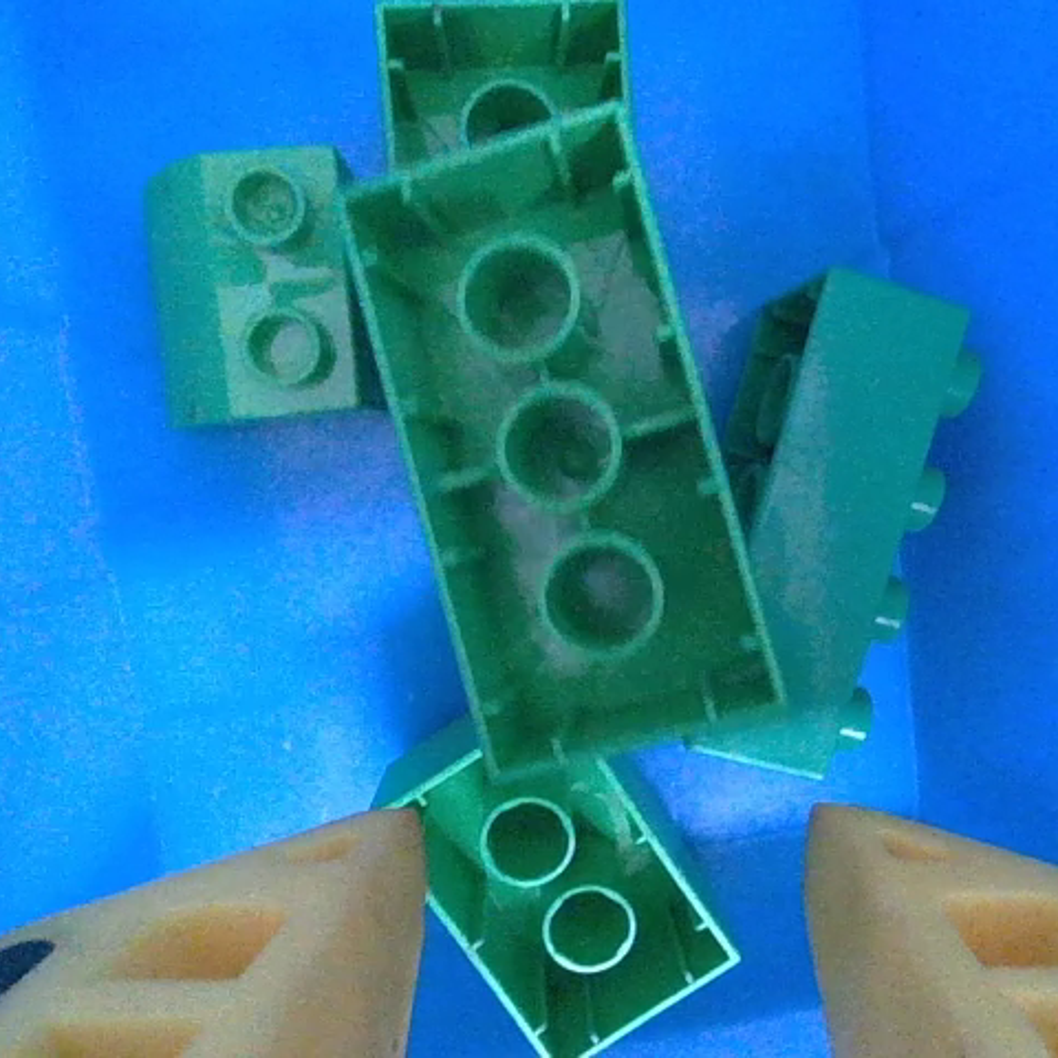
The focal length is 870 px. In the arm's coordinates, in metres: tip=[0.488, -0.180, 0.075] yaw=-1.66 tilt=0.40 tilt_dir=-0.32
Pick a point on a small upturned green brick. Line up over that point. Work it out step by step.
Small upturned green brick: pixel (565, 902)
Spot straight below the gripper: (593, 775)
Offset right in the image ~ -0.003 m
Offset up in the image ~ -0.023 m
Image right, in the arm's axes = (cos(yaw), sin(yaw)) = (cos(-1.66), sin(-1.66)) = (-0.089, -0.996)
Image up, in the arm's axes = (-sin(yaw), cos(yaw)) = (0.996, -0.089)
Move = offset right * image right + offset up * image up = -0.003 * (-0.089, -0.996) + (-0.023) * (0.996, -0.089) = (-0.023, 0.005) m
New position = tip + move = (0.488, -0.180) + (-0.023, 0.005) = (0.465, -0.175) m
Length of the move = sqrt((-0.023)**2 + 0.005**2) = 0.024 m
Lined up before the move (within 0.02 m)? 0.024 >= 0.02, so no
